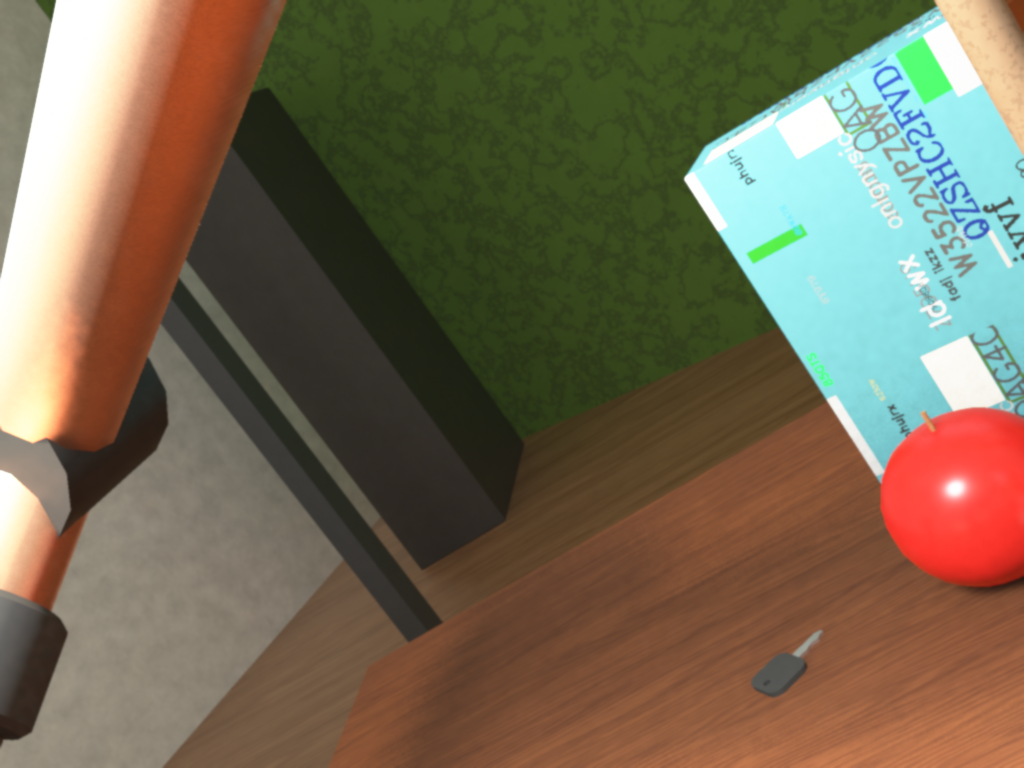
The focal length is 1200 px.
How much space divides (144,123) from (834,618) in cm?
44.6

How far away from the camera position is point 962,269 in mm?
617

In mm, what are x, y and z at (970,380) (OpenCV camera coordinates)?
(245, -2, 642)

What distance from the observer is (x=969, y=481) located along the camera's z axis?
52.2cm

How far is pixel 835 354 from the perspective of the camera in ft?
2.165

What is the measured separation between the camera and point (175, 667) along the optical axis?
3.500 metres

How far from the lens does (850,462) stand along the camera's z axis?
0.759m

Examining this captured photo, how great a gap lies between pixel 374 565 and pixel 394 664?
58.8cm

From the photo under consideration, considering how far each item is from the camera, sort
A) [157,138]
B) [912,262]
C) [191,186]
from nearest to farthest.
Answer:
[157,138]
[191,186]
[912,262]

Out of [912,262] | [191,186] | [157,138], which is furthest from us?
[912,262]

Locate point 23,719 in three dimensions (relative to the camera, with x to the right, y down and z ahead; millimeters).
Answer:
(-172, 118, 424)

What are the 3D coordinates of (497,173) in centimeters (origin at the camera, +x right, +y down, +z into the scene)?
(-4.2, -61.6, 352.7)

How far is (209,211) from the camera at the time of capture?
3178mm

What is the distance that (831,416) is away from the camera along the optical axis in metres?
0.838

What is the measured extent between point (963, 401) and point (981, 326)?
0.147 ft

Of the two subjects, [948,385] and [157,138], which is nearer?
[157,138]

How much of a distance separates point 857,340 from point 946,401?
0.058 m

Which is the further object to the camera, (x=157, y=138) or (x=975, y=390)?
(x=975, y=390)

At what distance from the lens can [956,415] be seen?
55.3cm

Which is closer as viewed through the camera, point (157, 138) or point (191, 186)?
point (157, 138)

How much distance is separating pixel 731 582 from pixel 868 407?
0.135m

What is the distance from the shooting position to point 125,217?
1.104ft

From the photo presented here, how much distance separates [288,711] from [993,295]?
2793 millimetres
